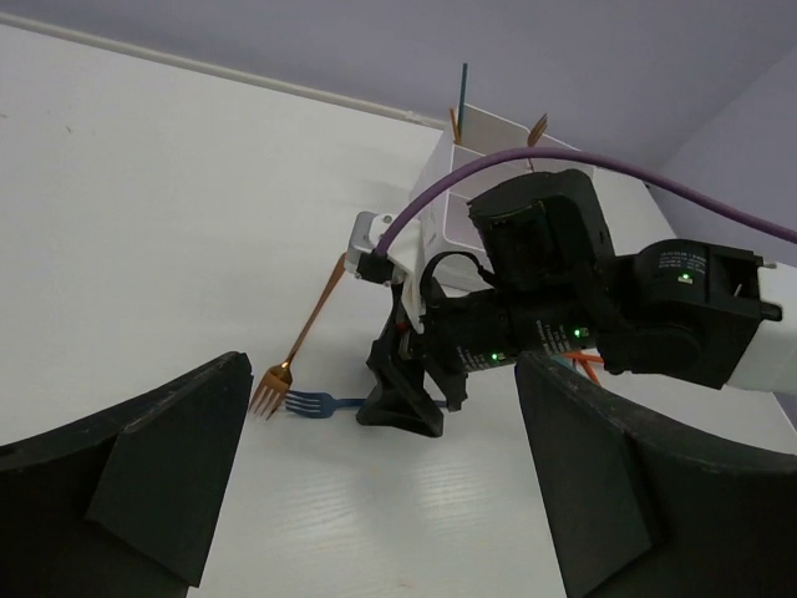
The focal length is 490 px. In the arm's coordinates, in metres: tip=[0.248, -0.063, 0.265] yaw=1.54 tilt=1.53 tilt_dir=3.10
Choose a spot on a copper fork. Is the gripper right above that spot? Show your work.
Copper fork: at (278, 379)
Going straight down, the gripper lands at: (245, 531)
Error right in the image ≈ 0.005 m
Error up in the image ≈ 0.121 m
Image right, in the arm's axes = (cos(yaw), sin(yaw)) = (cos(1.54), sin(1.54)) = (0.031, 1.000)
Image up, in the arm's axes = (-sin(yaw), cos(yaw)) = (-1.000, 0.031)
Move = error right × image right + error up × image up = 0.005 × (0.031, 1.000) + 0.121 × (-1.000, 0.031) = (-0.121, 0.009) m
Target = tip + move = (0.248, -0.063) + (-0.121, 0.009) = (0.127, -0.054) m
Length of the move = √((-0.121)² + 0.009²) = 0.121 m
Lined up (within 0.02 m)? 0.121 ≥ 0.02, so no
